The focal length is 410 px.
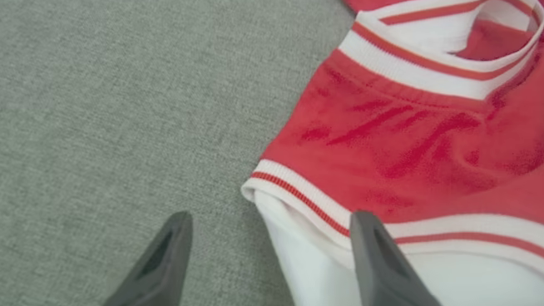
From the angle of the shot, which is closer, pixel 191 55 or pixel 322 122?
pixel 322 122

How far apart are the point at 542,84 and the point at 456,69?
0.067 m

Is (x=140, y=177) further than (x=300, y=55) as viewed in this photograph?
No

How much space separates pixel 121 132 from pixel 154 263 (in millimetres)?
71

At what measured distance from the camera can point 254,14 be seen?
212 millimetres

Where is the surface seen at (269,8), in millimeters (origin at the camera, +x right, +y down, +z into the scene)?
(-1, -73, 219)

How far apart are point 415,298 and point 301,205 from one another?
0.202 feet

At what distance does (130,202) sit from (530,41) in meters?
0.196

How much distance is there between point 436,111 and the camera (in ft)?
0.561

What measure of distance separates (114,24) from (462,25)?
0.158m

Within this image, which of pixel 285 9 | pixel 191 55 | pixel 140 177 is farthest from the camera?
pixel 285 9

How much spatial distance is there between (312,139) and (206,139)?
0.131ft

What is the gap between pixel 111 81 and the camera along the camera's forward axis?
0.160m

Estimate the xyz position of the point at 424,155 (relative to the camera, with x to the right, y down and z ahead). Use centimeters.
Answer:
(6.1, 0.1, 16.3)

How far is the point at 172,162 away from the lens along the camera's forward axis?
0.144 metres

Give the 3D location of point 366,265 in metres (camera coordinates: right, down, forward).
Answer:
(0.021, 0.025, 0.087)

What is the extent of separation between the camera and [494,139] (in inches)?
6.90

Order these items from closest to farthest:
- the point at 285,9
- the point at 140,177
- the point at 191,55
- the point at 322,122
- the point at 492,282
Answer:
the point at 492,282 < the point at 140,177 < the point at 322,122 < the point at 191,55 < the point at 285,9

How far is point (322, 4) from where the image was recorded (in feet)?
0.776

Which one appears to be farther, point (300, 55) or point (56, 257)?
point (300, 55)

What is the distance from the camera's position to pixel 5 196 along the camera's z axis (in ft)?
0.402

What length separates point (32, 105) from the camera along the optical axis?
5.72 inches

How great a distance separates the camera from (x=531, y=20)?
0.683 ft
